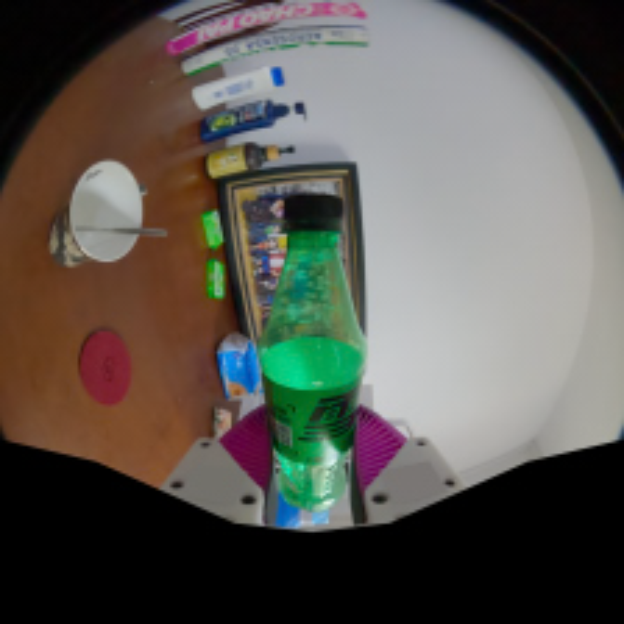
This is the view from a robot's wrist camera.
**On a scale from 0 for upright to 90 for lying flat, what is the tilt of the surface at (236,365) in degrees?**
Approx. 14 degrees.

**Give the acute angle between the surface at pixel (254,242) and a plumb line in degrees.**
Approx. 9 degrees.

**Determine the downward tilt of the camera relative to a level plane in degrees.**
Approx. 6 degrees.

